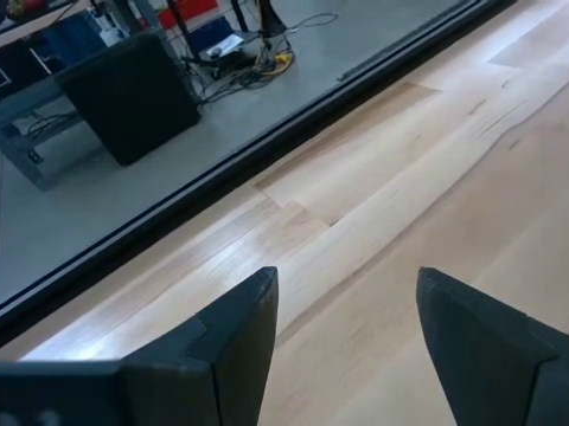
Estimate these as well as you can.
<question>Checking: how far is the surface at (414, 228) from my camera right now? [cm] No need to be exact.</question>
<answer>Around 21 cm.</answer>
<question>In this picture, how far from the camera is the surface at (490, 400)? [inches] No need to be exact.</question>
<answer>Around 3 in.</answer>
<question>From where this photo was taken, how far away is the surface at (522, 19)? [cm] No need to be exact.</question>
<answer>Around 35 cm.</answer>
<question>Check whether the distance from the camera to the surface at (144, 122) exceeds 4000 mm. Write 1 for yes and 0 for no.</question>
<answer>0</answer>
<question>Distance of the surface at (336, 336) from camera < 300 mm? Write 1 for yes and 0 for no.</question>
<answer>1</answer>
